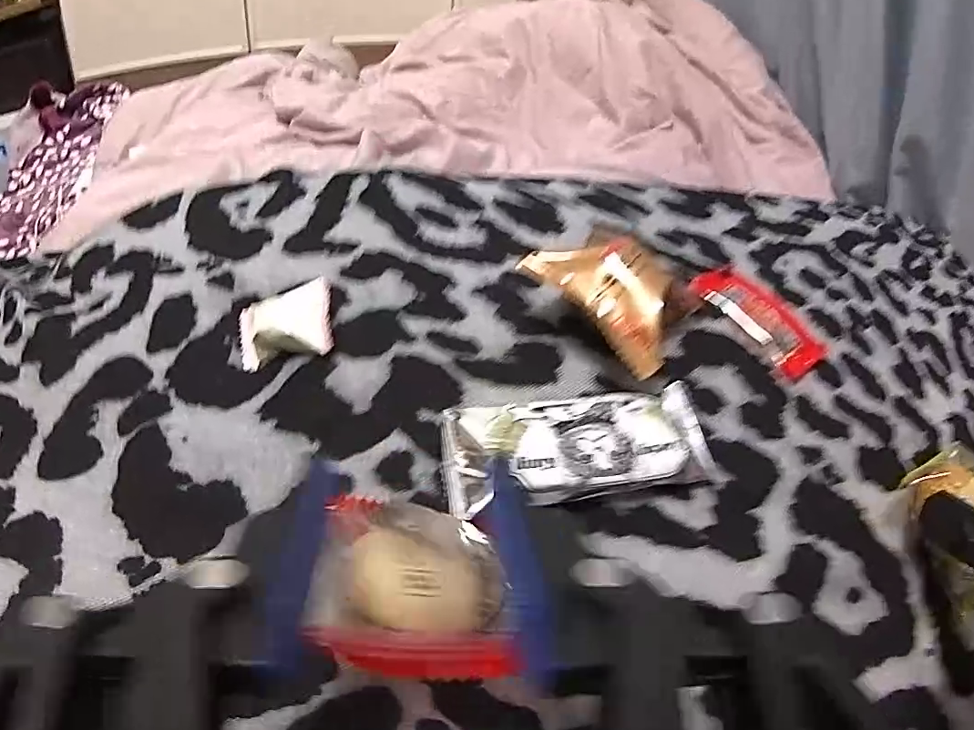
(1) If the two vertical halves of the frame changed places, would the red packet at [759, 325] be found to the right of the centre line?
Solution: no
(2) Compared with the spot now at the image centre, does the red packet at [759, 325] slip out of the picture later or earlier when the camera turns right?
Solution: later
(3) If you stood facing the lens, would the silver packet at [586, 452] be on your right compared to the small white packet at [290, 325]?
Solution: no
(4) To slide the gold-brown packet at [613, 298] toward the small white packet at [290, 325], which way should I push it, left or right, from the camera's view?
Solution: left
